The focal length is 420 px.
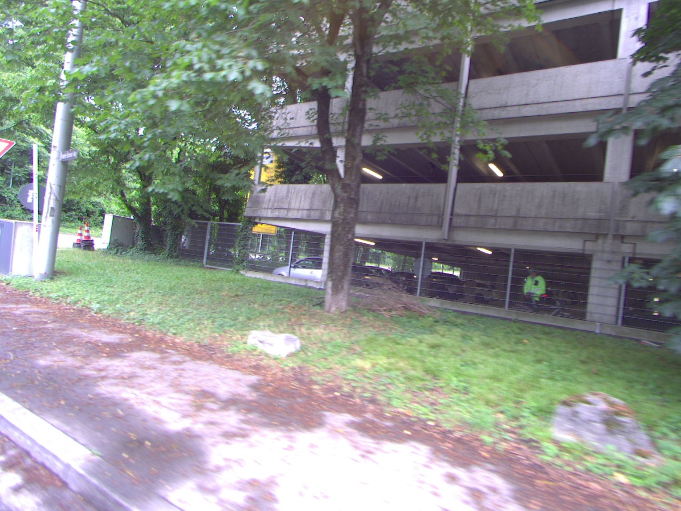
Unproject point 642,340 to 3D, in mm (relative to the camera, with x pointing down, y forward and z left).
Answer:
(1756, 8668, -6544)

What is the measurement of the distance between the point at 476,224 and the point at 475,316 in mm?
2372

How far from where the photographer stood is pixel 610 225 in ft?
30.8

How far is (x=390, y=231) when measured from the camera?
12852 millimetres

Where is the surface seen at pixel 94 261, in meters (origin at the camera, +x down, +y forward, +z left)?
(0.19, 14.34, 8.05)

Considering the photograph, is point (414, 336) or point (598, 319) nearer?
point (414, 336)

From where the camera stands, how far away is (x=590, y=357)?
6.09 m

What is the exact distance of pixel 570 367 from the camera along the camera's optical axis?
204 inches

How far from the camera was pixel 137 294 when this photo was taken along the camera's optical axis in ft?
30.3

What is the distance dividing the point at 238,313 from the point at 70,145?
19.1 ft

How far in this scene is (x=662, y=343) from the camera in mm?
8509

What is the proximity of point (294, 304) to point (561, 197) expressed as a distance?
22.6 ft

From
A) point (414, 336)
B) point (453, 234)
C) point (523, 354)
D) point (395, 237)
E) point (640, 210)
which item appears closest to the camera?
point (523, 354)

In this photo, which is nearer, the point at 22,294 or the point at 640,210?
the point at 22,294

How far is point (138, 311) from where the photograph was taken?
7404mm

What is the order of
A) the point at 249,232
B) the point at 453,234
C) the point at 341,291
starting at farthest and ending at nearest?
the point at 249,232
the point at 453,234
the point at 341,291

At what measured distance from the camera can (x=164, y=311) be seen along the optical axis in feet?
24.7

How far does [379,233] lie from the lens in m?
13.0

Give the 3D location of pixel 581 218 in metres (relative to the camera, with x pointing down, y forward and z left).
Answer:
(-0.86, 9.68, -5.72)

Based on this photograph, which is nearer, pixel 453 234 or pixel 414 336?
pixel 414 336

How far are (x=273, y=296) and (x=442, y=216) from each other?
511 centimetres

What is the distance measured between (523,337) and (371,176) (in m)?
13.1

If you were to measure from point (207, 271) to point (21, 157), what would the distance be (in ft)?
115
